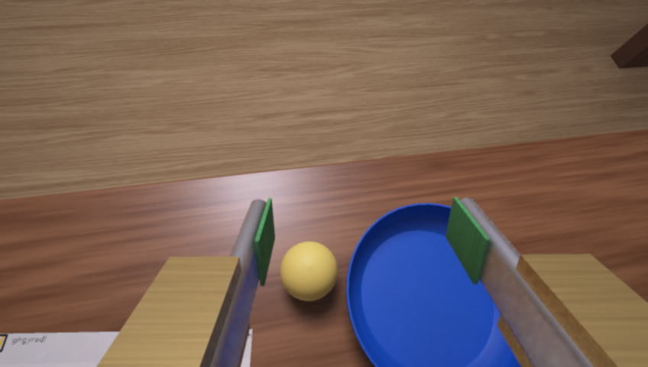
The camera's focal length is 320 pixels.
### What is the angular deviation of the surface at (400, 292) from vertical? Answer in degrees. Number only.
90

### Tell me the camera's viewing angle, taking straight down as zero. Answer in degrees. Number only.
25

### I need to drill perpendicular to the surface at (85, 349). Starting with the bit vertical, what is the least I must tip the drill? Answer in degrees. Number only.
0

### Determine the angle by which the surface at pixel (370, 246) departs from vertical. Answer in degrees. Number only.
47

